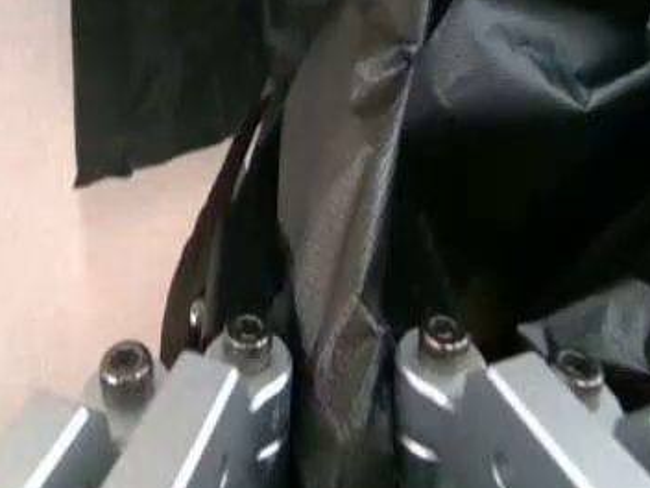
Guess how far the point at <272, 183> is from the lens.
The range from the camera to the point at <272, 183> is 0.118 m.
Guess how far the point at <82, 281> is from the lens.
The range from the camera to the point at <82, 281> is 0.346 m.
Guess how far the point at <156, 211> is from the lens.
The range from the camera to the point at <156, 211> is 0.344 m.
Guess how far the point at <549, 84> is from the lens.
The range from the camera to the point at <549, 84> is 0.143 m.
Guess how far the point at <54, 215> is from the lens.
The range from the camera to the point at <54, 215> is 0.315 m.
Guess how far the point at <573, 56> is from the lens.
The range from the camera to the point at <573, 56> is 0.145 m.
